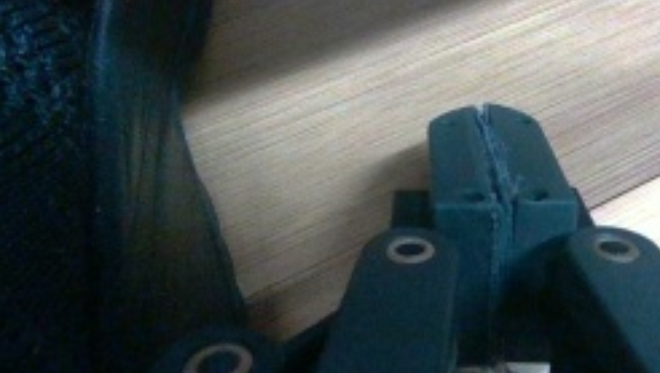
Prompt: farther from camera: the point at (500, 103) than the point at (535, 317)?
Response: Yep

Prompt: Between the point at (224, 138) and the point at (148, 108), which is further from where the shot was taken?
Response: The point at (224, 138)

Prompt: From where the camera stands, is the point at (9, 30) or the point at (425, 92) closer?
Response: The point at (9, 30)

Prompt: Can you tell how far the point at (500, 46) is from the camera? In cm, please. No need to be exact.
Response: Approximately 13 cm

